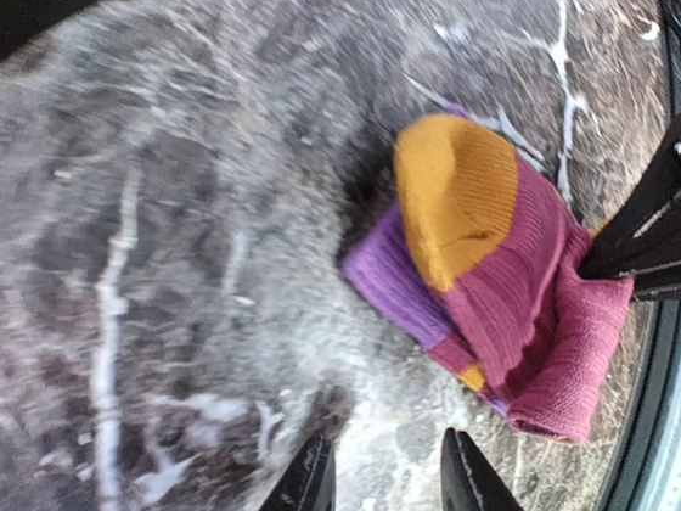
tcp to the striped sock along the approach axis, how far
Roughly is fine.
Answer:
Approx. 49mm
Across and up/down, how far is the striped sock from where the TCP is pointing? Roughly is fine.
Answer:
Right by 31mm; up by 23mm
